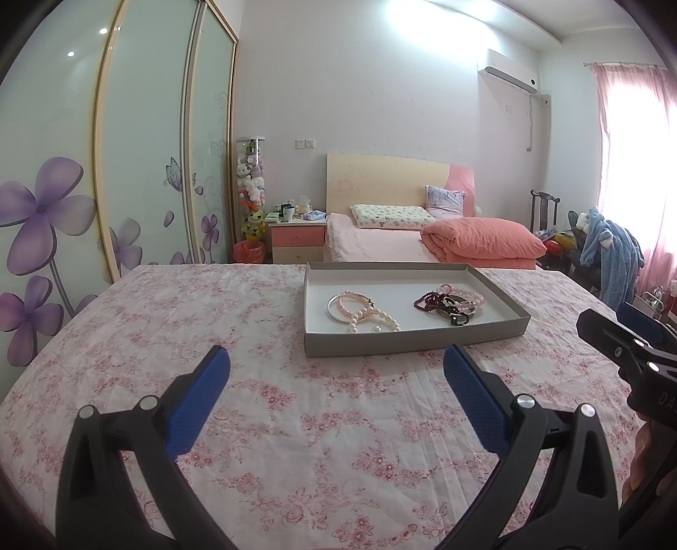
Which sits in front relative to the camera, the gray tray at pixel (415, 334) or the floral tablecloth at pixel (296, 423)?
The floral tablecloth
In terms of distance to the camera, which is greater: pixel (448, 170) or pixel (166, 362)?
Pixel (448, 170)
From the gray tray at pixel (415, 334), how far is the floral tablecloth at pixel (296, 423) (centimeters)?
Around 16.3 centimetres
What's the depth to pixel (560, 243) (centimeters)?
Around 171.7 centimetres
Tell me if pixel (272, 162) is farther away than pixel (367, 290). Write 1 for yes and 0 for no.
1
